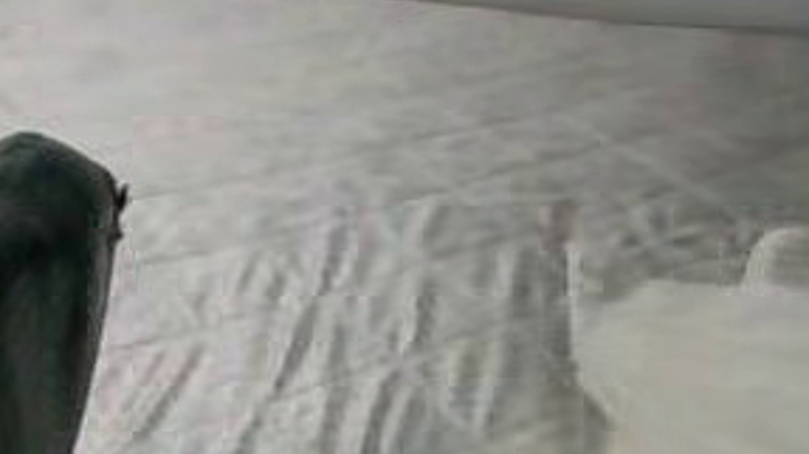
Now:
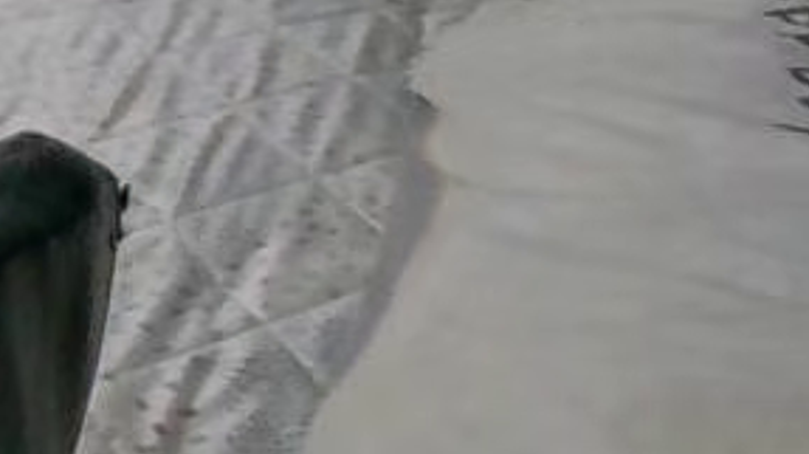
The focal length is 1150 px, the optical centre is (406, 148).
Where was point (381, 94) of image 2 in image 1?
[535, 344]
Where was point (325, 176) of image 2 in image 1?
[489, 444]
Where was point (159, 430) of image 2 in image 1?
out of view
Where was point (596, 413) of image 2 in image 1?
out of view
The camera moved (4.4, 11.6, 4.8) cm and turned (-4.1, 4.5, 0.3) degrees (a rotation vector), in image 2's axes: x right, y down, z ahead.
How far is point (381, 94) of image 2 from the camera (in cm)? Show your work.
Match in image 1: (535, 344)
Lens distortion: small
Corrected for the turn = (535, 344) rotated by (4.1, -4.5, -0.3) degrees = (444, 259)
Disparity in y = 259 - 94 = 165 px
Pixels from centre = 259 - 148 = 111 px
Depth = (focal length * move down - pixels from centre * move ahead) / disparity = (1150 * 11.6 - 111 * 4.8) / 165 = (13340 - 532.8) / 165 = 12807.2 / 165 = 77.6 cm
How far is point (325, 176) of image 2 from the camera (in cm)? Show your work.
Match in image 1: (489, 444)
Lens distortion: small
Corrected for the turn = (489, 444) rotated by (4.1, -4.5, -0.3) degrees = (399, 357)
Disparity in y = 357 - 176 = 181 px
Pixels from centre = 357 - 148 = 209 px
Depth = (focal length * move down - pixels from centre * move ahead) / disparity = (1150 * 11.6 - 209 * 4.8) / 181 = (13340 - 1003.2) / 181 = 12336.8 / 181 = 68.2 cm
